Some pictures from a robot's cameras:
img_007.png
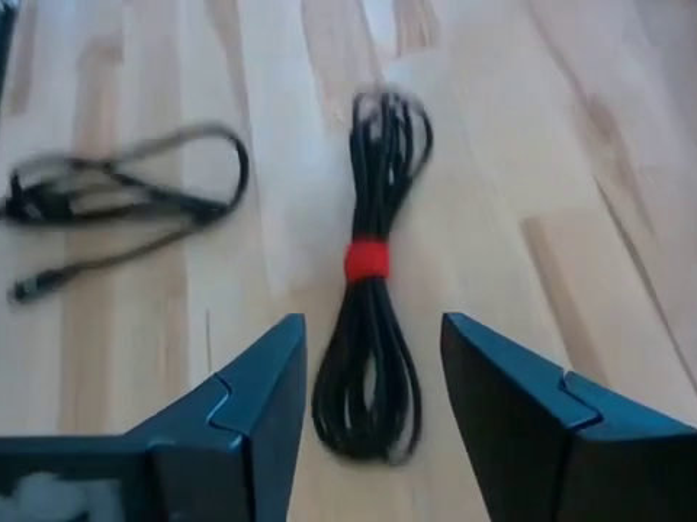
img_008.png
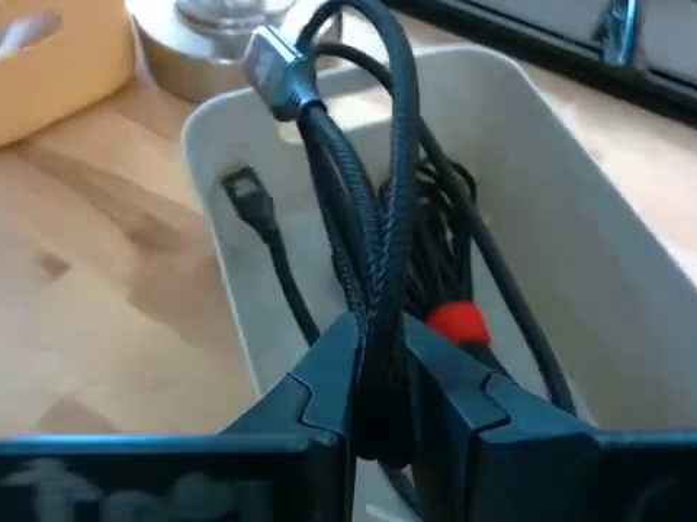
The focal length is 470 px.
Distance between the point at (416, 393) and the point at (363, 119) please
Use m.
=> 0.229 meters.
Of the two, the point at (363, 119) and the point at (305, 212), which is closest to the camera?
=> The point at (305, 212).
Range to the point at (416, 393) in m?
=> 0.085 meters.
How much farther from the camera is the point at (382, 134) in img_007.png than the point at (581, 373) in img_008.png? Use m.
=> 0.051 meters.
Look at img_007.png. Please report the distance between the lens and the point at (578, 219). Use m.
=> 0.233 meters.
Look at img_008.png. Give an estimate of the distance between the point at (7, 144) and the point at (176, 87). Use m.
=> 0.099 meters.
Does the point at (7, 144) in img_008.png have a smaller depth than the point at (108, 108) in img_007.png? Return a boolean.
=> True
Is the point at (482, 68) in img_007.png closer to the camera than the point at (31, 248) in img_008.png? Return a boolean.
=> False
